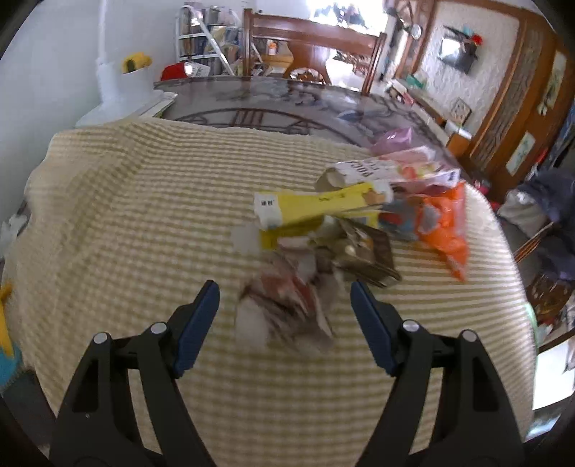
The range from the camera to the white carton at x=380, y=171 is 19.6 centimeters.
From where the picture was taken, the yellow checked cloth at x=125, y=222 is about 19.0 centimeters away.
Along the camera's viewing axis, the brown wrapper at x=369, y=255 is 15.4 centimeters out.
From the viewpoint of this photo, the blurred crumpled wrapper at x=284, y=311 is 12.3 centimeters away.
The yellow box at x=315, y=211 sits 16.4 centimeters from the camera.
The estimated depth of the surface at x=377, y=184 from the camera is 17.9 centimeters.
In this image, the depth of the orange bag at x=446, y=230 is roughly 17.9 centimeters.
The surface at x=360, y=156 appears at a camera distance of 30.3 centimeters.
